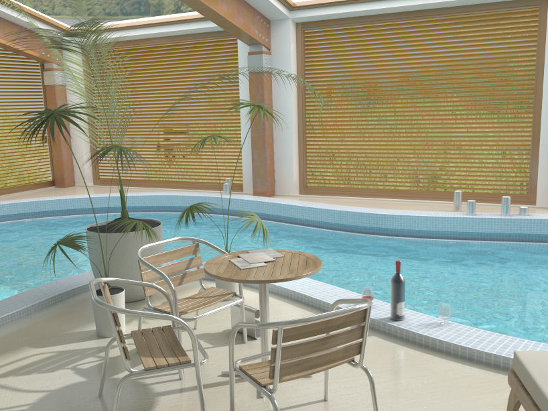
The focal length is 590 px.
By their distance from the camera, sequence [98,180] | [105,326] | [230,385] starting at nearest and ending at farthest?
[230,385]
[105,326]
[98,180]

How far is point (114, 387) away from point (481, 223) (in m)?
5.86

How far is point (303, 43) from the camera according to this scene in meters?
10.4

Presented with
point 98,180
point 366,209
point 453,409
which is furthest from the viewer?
point 98,180

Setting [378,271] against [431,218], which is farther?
[431,218]

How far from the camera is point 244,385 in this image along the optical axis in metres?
3.52

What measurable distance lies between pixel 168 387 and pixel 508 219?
5794mm

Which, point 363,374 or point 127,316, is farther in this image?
point 127,316

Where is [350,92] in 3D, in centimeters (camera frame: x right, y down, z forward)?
(133, -196, 1041)

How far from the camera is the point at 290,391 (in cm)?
343

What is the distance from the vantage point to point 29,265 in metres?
7.42

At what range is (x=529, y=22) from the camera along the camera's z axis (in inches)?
355

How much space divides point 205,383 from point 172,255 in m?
0.96

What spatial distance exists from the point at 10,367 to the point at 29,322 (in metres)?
0.88

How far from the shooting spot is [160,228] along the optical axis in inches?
202

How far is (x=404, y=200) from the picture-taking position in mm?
9791

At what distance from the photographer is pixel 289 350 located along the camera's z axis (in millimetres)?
2654

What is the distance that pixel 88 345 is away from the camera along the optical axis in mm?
4178

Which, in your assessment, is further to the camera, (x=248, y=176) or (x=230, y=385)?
(x=248, y=176)

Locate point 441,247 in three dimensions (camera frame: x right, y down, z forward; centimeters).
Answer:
(218, 55, 776)

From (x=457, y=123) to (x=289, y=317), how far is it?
245 inches

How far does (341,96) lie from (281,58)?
1.23m

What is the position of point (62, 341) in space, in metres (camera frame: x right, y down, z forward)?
(-1.54, 0.99, 4.26)
